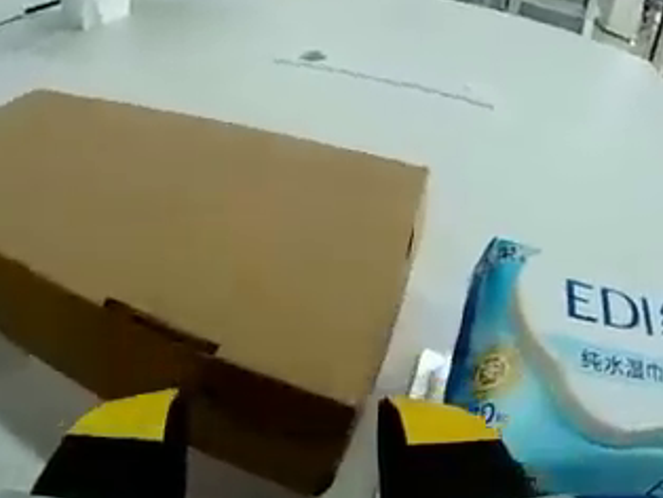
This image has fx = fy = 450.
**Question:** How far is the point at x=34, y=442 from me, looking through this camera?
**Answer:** about 0.187 meters

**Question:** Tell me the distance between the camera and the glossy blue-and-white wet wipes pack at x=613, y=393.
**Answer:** about 0.108 meters

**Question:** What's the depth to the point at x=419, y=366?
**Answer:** about 0.252 meters

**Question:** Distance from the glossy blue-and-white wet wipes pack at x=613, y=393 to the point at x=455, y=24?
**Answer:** about 0.843 meters

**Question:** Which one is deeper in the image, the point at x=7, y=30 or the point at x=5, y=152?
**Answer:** the point at x=7, y=30

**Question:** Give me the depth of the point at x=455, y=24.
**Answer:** about 0.780 meters

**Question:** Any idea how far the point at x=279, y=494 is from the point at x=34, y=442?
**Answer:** about 0.135 meters

